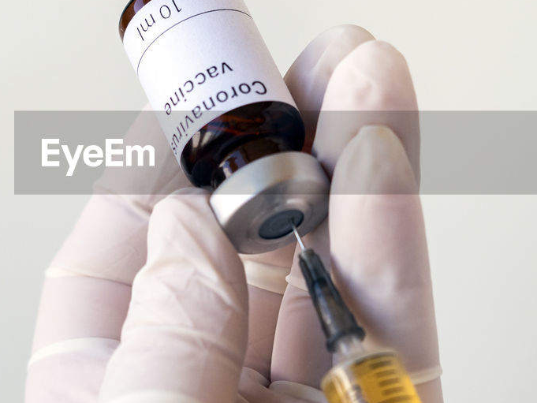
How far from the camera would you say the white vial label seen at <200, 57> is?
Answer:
0.175 m or so.
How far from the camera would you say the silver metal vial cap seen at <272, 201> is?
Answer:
0.168 m or so.
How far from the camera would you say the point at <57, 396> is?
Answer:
0.198 m or so.
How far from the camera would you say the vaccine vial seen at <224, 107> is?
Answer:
0.172 m or so.
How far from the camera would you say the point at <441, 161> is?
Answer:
0.263 m or so.
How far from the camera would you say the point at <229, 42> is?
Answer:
0.177 m or so.
